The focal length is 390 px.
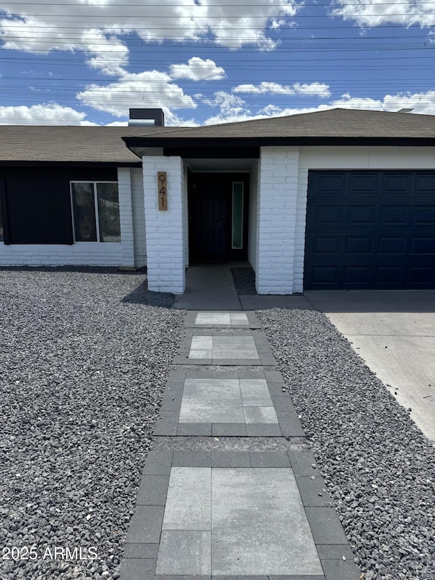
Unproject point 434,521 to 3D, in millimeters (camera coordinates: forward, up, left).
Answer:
(2100, -1256, -1177)

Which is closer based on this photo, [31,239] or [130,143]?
[130,143]

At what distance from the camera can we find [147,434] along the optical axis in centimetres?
291

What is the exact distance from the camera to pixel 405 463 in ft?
8.52

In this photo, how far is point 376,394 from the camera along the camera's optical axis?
356 cm

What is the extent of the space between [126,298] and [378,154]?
5295 millimetres

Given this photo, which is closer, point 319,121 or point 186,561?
point 186,561

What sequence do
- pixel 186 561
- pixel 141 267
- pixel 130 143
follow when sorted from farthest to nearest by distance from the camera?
pixel 141 267 → pixel 130 143 → pixel 186 561

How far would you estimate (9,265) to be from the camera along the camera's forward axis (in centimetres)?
1038

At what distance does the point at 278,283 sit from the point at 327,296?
3.12 feet

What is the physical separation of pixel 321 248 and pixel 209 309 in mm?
2649

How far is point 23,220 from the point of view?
404 inches

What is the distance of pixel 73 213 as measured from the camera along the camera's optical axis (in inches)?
404

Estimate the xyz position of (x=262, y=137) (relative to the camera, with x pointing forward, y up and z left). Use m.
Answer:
(6.60, 2.59, -0.77)

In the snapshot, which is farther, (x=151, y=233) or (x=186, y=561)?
(x=151, y=233)

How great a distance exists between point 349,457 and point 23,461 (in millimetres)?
2178

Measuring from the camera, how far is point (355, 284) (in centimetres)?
769

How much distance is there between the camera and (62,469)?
246 cm

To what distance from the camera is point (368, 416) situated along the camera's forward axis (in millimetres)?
3182

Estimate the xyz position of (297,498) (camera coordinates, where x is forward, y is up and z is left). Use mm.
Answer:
(2297, -1233, -473)

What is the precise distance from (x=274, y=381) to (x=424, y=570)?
2.11 m

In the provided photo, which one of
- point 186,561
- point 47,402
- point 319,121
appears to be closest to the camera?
point 186,561

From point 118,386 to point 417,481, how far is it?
2.50m
